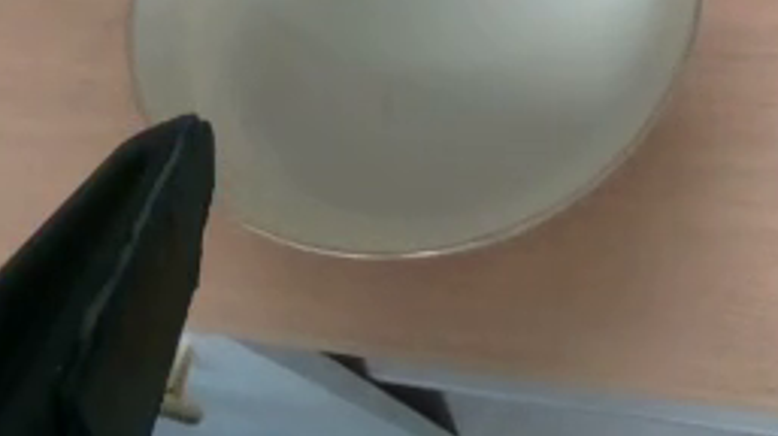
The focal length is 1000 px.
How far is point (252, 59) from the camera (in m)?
0.264
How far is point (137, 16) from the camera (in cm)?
26.2
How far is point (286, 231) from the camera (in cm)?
22.9
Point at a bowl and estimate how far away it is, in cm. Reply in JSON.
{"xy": [416, 13], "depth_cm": 26.5}
